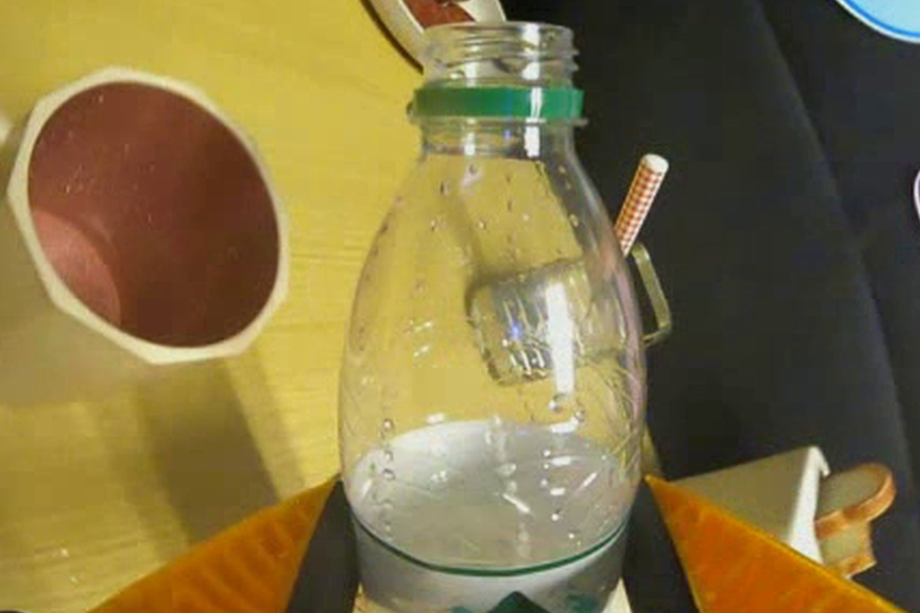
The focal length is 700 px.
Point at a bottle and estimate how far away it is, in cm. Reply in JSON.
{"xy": [495, 332], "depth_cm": 10.9}
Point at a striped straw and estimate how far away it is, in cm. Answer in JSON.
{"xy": [648, 170], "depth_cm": 36.4}
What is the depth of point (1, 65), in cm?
23.0
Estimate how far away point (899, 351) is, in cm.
58.4
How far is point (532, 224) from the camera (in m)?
0.11
